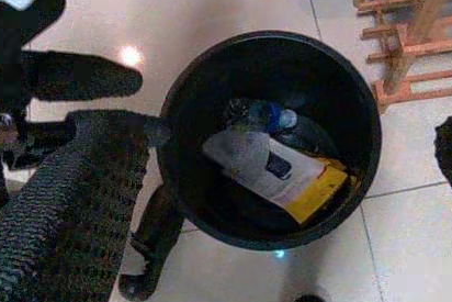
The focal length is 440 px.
Q: In the real world, how wide is the bottle seen at (250, 114)?
(A) 4.7 cm
(B) 17.1 cm
(C) 8.9 cm
(D) 2.4 cm
A: (A)
Q: Please report the distance between the lens and the bottle seen at (250, 114).
(A) 120.3 cm
(B) 64.3 cm
A: (B)
